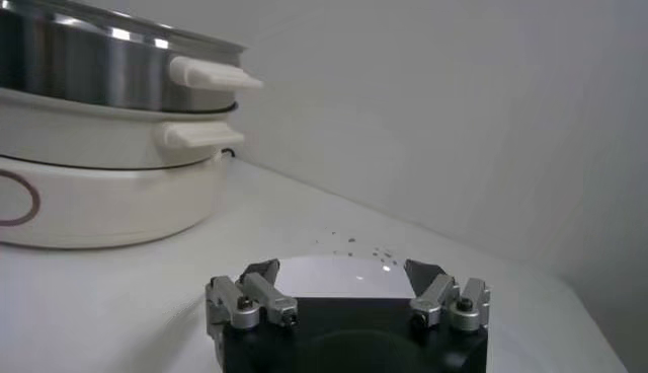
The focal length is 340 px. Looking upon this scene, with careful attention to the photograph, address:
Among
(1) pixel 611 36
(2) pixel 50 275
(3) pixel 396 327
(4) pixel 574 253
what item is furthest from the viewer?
(4) pixel 574 253

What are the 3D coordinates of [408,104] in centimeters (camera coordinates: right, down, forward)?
(13.3, -14.0, 55.2)

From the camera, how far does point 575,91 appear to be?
0.46 metres

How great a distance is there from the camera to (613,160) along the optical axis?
46.5 cm

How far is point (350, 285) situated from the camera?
0.36 m

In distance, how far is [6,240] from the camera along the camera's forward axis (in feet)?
1.00

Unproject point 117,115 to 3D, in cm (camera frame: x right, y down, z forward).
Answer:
(-17.8, -6.4, 28.3)

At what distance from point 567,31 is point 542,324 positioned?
382mm

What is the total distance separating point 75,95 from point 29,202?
10.8 cm

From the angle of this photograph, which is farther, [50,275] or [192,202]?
[192,202]

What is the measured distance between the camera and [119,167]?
0.31 meters

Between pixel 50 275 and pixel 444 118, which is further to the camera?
pixel 444 118

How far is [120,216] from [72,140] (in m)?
0.08

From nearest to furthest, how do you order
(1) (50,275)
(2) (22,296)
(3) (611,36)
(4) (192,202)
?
(2) (22,296)
(1) (50,275)
(4) (192,202)
(3) (611,36)

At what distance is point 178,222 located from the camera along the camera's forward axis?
1.237 feet

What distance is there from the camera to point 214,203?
0.44m

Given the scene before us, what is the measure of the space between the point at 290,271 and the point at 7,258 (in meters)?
0.25

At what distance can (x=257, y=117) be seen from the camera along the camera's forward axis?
661mm

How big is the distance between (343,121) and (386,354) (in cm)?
50.5

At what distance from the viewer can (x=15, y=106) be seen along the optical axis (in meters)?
0.26

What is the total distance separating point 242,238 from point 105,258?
0.480 feet

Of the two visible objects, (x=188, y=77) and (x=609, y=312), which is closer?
(x=188, y=77)

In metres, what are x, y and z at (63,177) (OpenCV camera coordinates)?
(-0.229, -0.011, 0.288)
